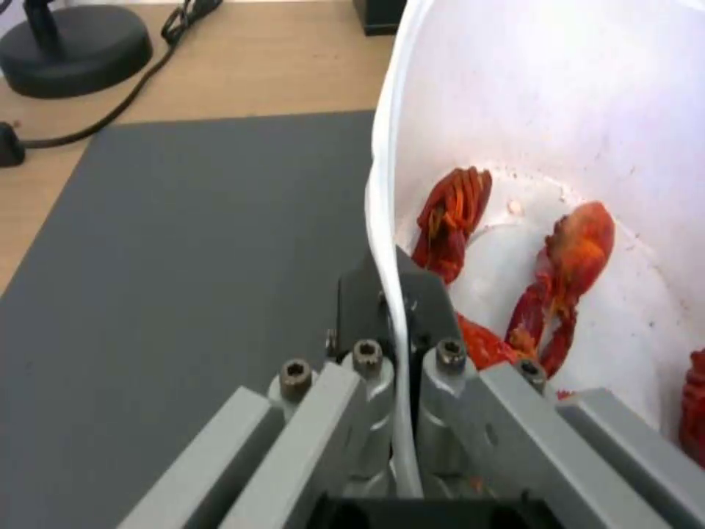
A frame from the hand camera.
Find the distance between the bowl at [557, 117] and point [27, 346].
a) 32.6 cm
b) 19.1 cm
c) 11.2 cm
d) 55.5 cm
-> a
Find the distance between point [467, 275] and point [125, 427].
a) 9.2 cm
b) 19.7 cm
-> b
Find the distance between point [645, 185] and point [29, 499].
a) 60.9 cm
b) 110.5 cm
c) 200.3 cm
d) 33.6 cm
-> d
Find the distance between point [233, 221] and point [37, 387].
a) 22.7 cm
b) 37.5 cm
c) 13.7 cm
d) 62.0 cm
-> c
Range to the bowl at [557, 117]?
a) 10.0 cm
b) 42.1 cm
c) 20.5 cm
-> c
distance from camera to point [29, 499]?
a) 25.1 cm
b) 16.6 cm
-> b
